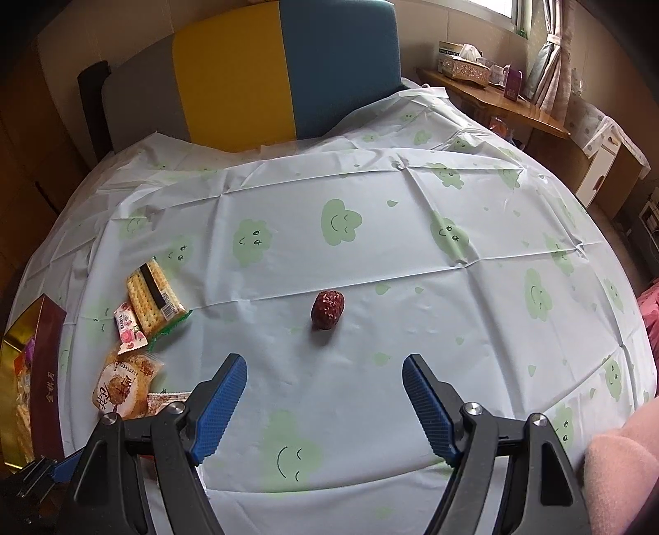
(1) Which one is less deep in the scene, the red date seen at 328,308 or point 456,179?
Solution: red date seen at 328,308
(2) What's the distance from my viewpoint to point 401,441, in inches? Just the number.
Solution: 6.1
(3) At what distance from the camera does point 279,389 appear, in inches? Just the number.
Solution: 7.3
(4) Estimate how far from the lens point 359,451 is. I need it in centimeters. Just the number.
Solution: 15.4
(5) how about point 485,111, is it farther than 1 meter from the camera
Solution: No
